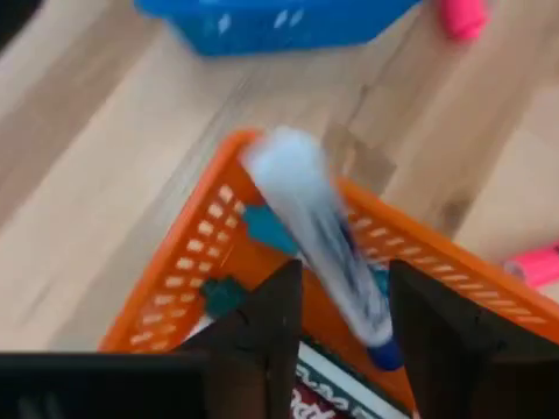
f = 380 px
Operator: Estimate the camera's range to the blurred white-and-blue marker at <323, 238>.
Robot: 4.2 inches
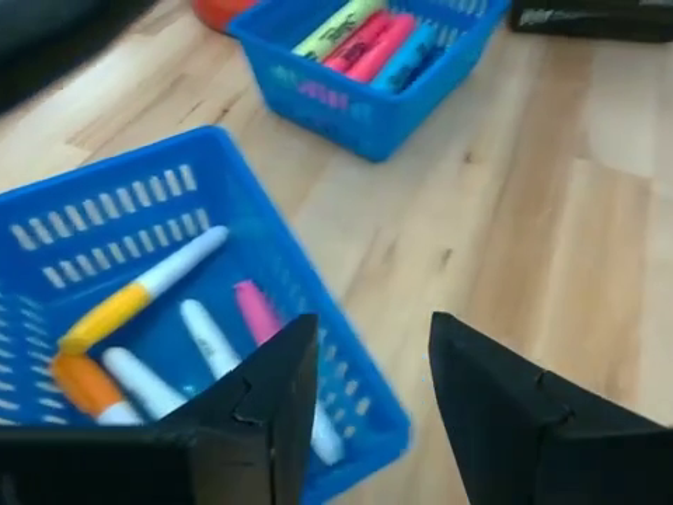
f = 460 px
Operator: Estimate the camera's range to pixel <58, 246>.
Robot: 7.5 inches
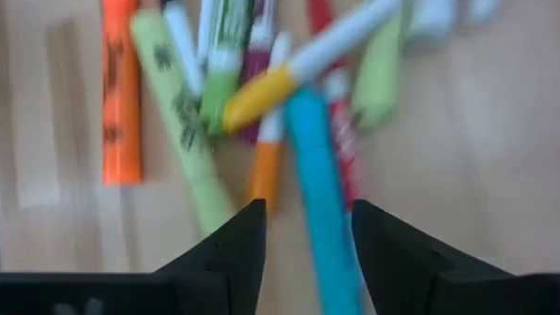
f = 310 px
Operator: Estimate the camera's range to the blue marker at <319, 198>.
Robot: 5.1 inches
